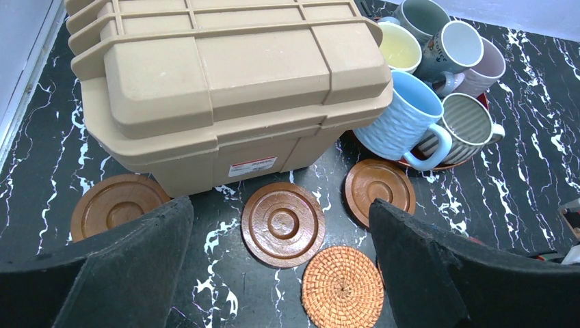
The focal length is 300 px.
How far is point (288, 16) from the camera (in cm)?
22.5
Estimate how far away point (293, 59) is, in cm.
21.3
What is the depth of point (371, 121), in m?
0.274
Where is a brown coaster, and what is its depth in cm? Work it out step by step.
Pixel: (282, 216)
Endpoints: (283, 182), (283, 267)
Size in pixels = 267 − 182 = 85 px
Actual size ≈ 10.8 cm
Distance from the camera = focal length × actual size ÷ size in pixels = 300 × 10.8 ÷ 85 = 38.1 cm
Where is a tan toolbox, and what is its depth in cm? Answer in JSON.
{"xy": [230, 83], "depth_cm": 19.6}
